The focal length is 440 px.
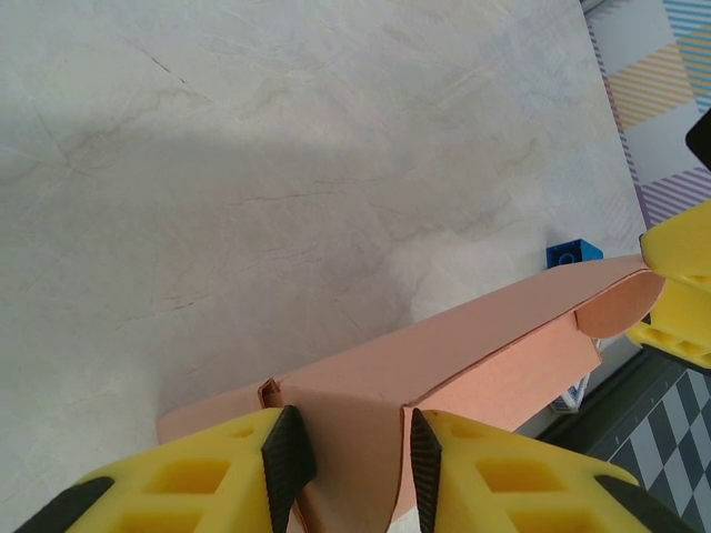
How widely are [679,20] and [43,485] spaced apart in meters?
0.81

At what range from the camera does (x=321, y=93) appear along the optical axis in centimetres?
26.4

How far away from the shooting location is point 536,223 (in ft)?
1.27

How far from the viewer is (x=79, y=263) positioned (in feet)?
0.55

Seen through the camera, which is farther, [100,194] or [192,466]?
[100,194]

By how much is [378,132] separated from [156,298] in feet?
0.58

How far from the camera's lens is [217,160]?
212 mm

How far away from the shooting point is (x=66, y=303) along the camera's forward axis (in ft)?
0.53

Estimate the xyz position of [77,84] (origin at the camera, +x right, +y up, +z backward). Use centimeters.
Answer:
(-11.4, 7.7, -18.1)

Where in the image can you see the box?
(467, 355)

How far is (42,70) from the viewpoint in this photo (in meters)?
0.17

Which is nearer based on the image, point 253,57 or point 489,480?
point 489,480

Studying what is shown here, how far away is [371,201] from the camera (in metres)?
0.27

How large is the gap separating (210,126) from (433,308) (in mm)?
169

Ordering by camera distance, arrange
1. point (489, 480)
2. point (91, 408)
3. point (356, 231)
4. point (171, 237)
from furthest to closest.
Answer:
point (356, 231), point (171, 237), point (91, 408), point (489, 480)

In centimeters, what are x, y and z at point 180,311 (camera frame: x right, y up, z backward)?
(-7.2, -1.9, -18.5)

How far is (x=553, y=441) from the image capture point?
0.31 metres

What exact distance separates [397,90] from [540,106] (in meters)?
0.22
